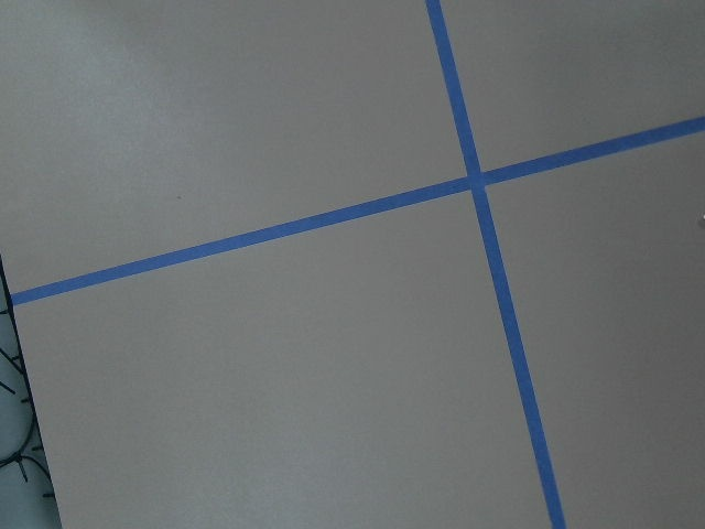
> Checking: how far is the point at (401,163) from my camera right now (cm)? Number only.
37.5
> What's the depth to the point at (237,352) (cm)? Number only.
39.7
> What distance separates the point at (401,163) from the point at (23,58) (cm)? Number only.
32.4
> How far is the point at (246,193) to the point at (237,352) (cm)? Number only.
12.3
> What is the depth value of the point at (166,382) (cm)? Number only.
40.6
